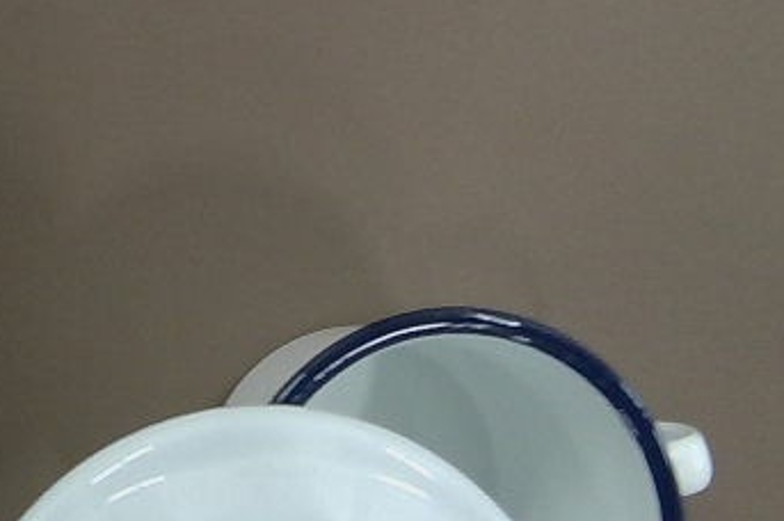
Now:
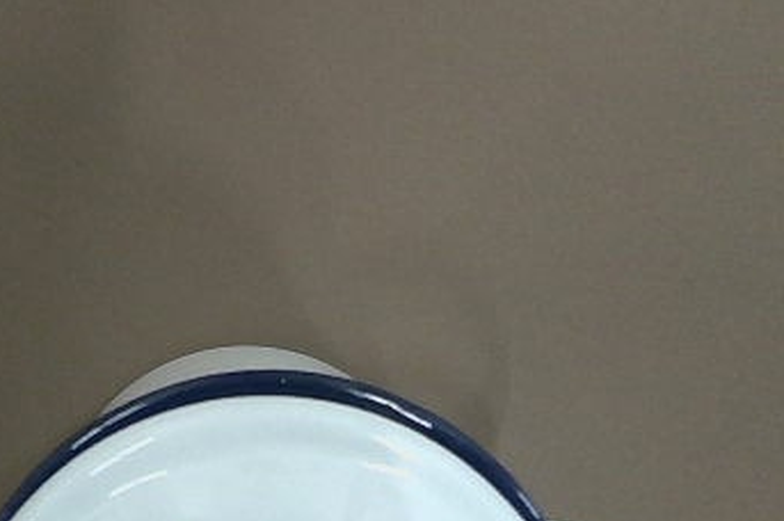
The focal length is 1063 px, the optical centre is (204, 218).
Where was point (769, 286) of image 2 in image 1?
[759, 279]
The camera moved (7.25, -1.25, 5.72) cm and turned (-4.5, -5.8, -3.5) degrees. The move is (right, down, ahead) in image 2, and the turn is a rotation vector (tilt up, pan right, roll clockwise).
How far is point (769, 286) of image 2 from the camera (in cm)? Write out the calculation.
Same point in image 1: (759, 279)
Lens distortion: small
Without the rotation = (759, 279) rotated by (4.5, 5.8, 3.5) degrees = (900, 236)
Disparity in x = 900 − 769 = 131 px
Pixels from centre = 900 − 204 = 696 px
Depth = (focal length × move right − pixels from centre × move ahead) / disparity = (1063 × 7.25 − 696 × 5.72) / 131 = (7706.75 − 3981.12) / 131 = 3725.63 / 131 = 28.4 cm
